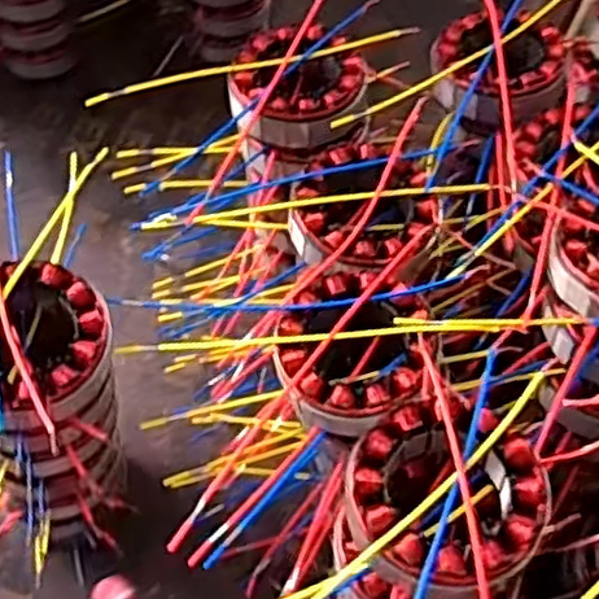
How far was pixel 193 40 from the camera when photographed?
0.836m

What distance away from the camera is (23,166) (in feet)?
2.595

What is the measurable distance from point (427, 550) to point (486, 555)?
0.025m

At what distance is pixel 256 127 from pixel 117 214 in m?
0.283

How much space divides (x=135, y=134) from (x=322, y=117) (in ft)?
1.188

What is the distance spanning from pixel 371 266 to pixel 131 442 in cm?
29.9

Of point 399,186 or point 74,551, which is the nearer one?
point 399,186

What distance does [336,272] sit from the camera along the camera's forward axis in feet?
1.531

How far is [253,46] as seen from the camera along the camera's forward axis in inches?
21.22

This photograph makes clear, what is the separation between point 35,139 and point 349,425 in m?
0.517

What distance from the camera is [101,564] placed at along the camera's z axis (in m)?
0.607

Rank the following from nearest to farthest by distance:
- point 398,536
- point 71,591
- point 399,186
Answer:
1. point 398,536
2. point 399,186
3. point 71,591

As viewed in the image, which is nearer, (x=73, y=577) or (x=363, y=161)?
(x=363, y=161)

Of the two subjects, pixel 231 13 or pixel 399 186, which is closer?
pixel 399 186

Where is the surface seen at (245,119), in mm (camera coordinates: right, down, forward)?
(-34, -112, 523)

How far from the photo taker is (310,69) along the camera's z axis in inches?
22.18

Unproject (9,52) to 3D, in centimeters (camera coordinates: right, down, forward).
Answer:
(-28.3, -24.2, 81.5)

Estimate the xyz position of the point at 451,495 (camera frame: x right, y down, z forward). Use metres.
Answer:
(0.065, 0.083, 0.363)

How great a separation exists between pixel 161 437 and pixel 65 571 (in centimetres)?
12.4

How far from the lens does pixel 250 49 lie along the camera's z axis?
537 mm

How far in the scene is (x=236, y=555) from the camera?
63.3cm

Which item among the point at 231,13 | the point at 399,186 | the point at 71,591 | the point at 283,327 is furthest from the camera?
the point at 231,13

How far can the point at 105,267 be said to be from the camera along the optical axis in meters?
0.763
